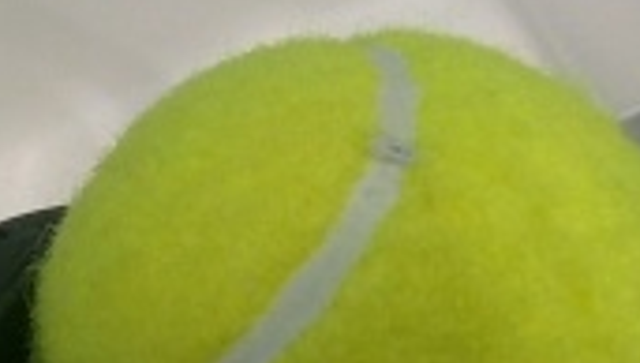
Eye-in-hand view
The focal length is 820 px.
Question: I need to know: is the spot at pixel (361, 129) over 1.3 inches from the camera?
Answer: Yes

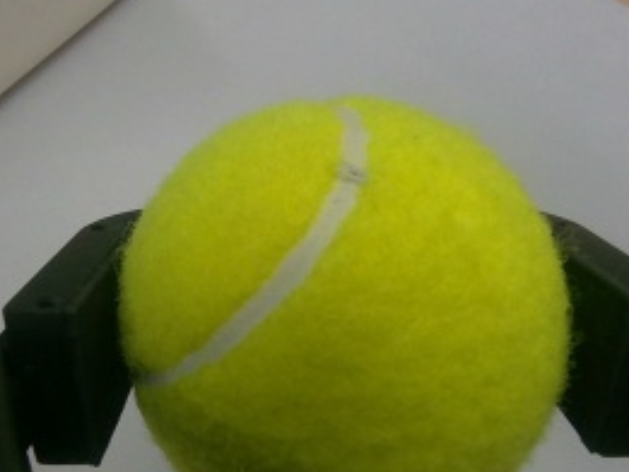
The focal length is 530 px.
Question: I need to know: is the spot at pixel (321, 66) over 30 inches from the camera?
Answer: No

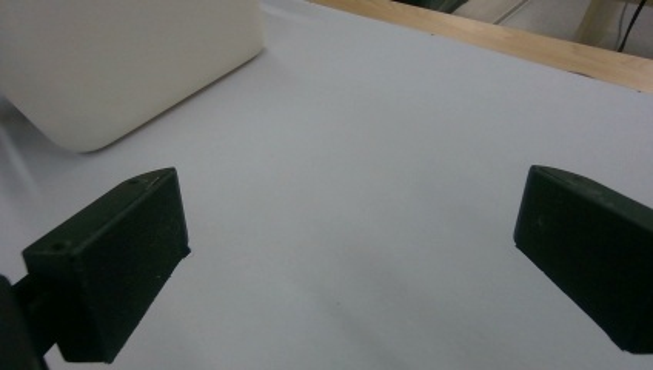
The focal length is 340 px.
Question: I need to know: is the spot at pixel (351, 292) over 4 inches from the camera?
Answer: Yes

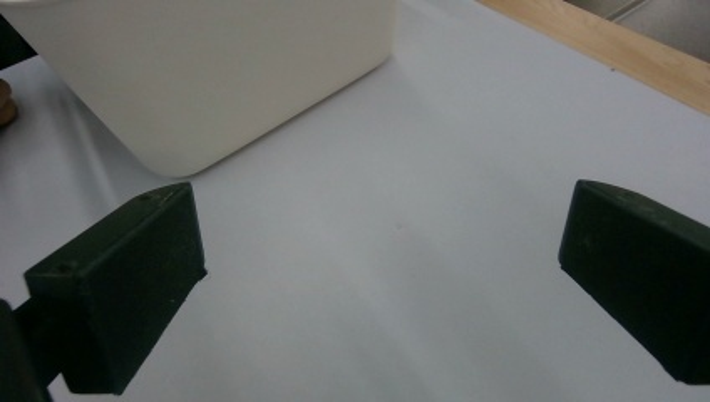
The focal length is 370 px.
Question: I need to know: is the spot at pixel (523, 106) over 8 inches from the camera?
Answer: Yes

